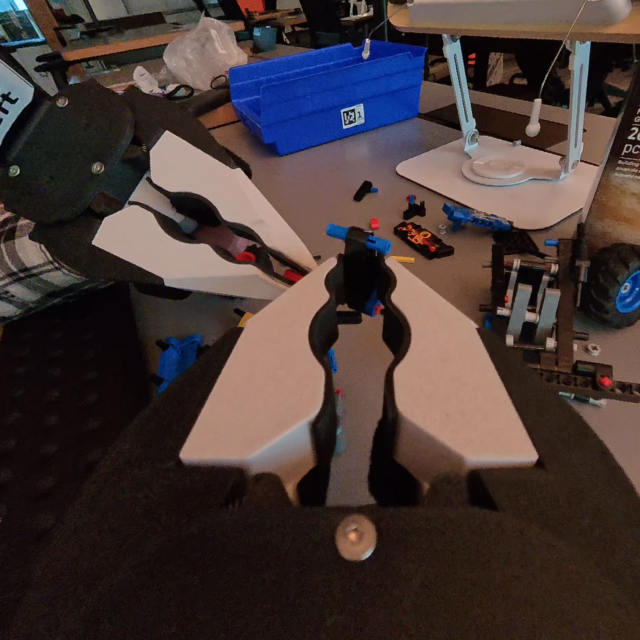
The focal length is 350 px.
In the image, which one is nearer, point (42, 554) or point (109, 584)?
point (109, 584)

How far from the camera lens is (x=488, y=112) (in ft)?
1.813

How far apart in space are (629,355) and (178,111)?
0.297 m

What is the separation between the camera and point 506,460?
0.062 metres

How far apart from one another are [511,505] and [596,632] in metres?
0.017

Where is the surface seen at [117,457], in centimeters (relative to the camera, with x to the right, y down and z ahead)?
(-3.5, 2.4, 7.0)

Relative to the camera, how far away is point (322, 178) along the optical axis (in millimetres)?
474

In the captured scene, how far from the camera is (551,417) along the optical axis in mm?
68

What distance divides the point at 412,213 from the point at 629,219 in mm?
193

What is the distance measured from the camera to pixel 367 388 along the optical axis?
0.236 meters

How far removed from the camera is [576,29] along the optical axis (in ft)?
0.740

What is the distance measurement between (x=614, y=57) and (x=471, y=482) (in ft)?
8.124

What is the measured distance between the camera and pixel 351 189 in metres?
0.436

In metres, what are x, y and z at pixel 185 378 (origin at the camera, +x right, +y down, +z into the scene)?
(-0.029, 0.012, 0.084)

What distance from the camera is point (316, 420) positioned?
7.2 centimetres

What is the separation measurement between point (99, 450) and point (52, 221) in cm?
12.6

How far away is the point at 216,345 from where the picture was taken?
9.3 centimetres

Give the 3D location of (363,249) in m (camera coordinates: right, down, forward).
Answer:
(0.016, -0.025, 0.122)

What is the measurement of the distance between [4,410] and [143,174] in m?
0.188
